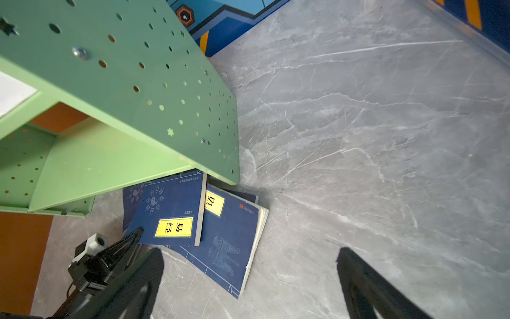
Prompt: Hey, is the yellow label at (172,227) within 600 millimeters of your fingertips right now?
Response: Yep.

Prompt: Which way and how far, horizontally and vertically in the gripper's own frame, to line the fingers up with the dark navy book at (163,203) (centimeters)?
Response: It's 17.2 centimeters left and 16.3 centimeters down in the gripper's frame.

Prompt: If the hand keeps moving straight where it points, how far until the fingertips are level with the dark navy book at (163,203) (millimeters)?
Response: About 228 millimeters along the axis.

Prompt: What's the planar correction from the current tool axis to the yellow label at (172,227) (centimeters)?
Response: To line the gripper up with the yellow label at (172,227) in its own frame, it should move 13.8 centimeters left and 17.6 centimeters down.

